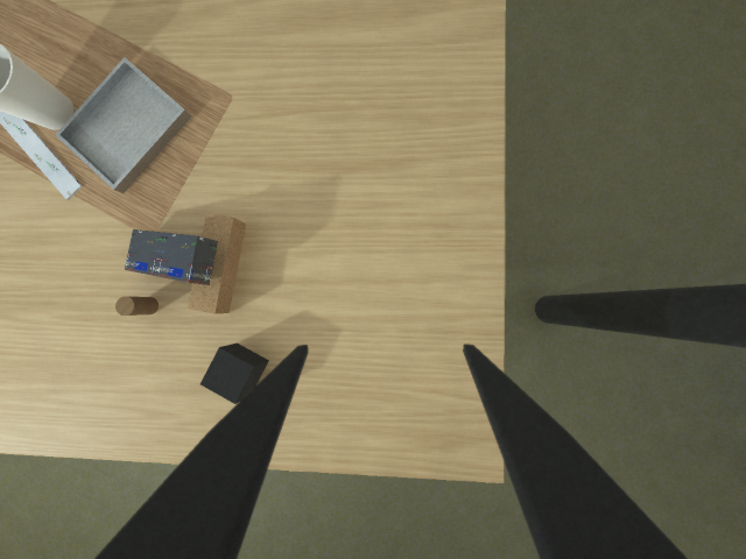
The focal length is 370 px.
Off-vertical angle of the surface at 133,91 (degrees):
90
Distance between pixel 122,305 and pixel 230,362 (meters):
0.17
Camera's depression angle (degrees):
84
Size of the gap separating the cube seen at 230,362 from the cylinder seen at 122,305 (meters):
0.13
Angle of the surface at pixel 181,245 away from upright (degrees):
67
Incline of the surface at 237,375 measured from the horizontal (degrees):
0
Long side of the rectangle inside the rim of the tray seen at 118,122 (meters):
0.15
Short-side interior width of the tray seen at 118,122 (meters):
0.12
